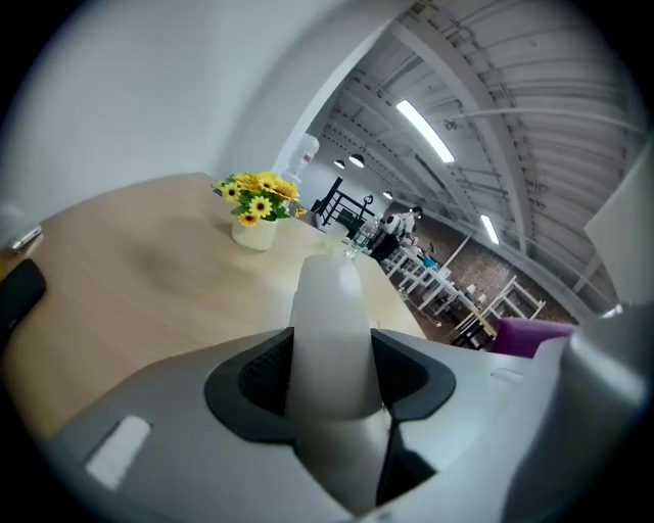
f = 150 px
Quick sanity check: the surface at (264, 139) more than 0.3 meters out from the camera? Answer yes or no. Yes
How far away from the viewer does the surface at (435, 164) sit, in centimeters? 286.5
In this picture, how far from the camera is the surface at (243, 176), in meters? 0.286
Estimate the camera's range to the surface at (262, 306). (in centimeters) 23.8
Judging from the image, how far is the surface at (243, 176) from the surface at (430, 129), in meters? 2.490
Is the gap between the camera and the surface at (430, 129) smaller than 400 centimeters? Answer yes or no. Yes
